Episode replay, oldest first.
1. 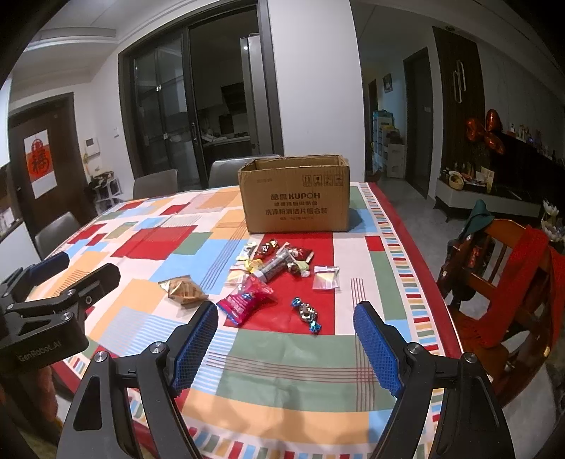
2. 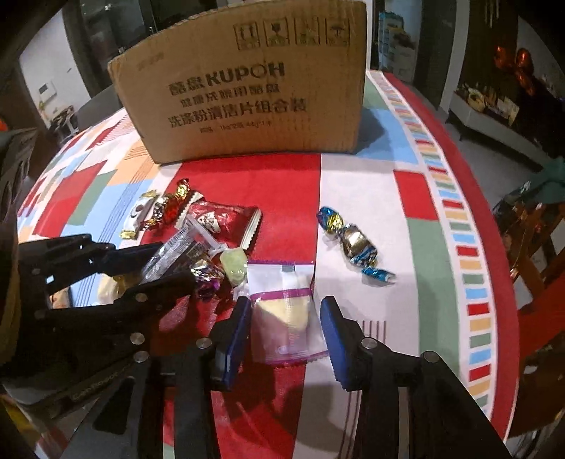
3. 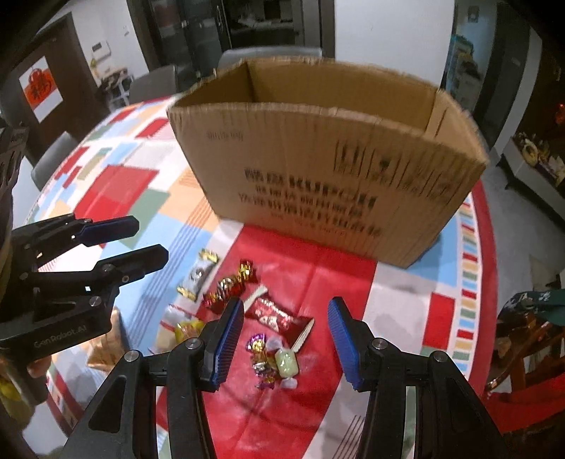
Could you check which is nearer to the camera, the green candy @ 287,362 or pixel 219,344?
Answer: pixel 219,344
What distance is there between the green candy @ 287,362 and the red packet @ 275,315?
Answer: 4.5 cm
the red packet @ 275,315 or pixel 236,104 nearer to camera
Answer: the red packet @ 275,315
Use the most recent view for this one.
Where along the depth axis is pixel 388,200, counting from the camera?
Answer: 13.7 cm
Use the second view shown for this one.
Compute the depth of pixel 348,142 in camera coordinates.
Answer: 18.6 cm
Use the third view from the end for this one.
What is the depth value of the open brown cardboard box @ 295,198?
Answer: 45.3 cm
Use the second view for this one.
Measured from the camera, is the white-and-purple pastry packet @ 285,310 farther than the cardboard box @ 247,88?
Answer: no
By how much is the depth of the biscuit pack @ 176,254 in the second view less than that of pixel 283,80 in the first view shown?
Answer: 108.4 cm
